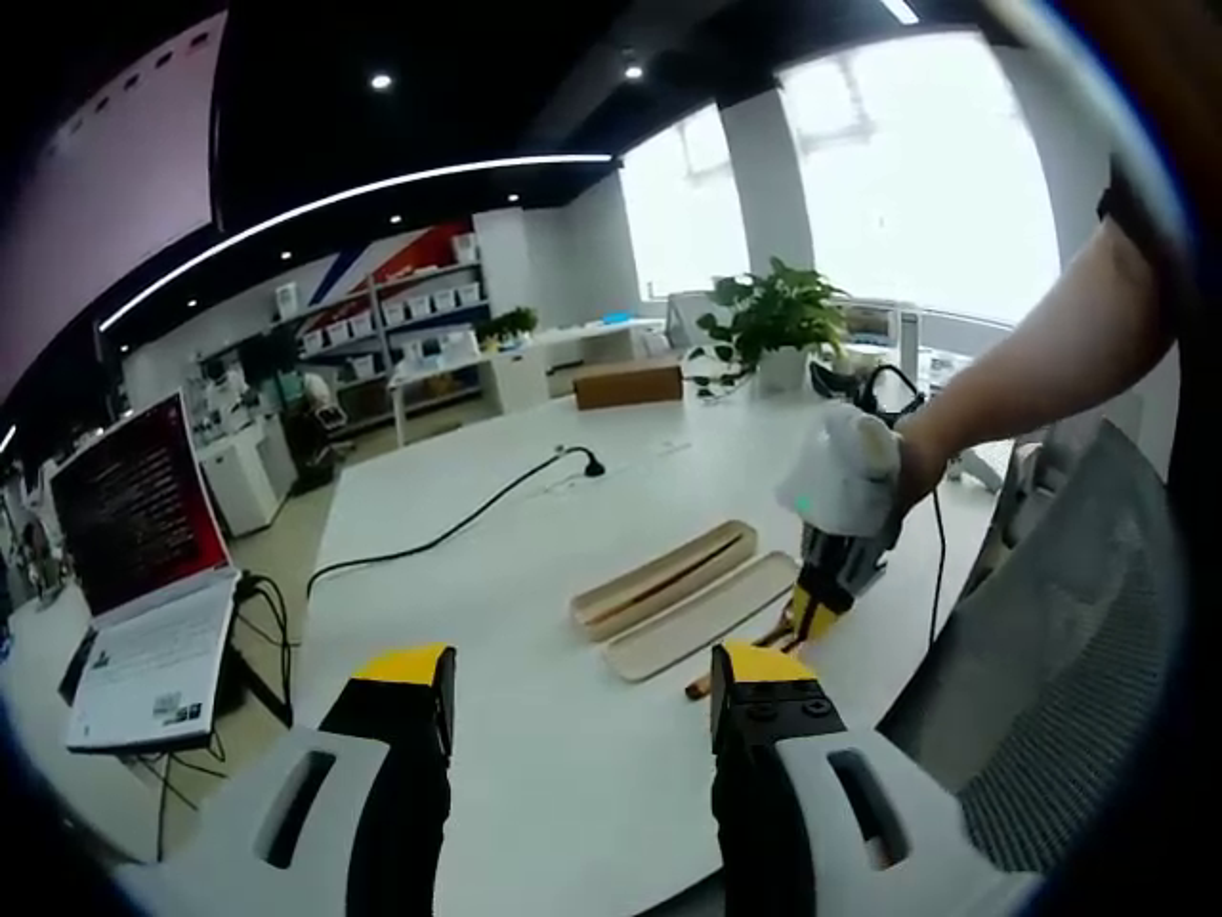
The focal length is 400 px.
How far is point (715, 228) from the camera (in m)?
3.284
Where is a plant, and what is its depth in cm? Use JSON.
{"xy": [778, 310], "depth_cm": 94.5}
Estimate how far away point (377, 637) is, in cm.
40.7
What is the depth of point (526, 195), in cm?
515.9
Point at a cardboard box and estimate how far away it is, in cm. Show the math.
Pixel: (642, 381)
Endpoints: (573, 388), (680, 377)
Size in pixels = √((680 - 573)² + (388 - 377)²) = 108 px
Real size ≈ 29.7 cm
Distance = focal length · real size / size in pixels = 400 · 29.7 / 108 = 110.0 cm
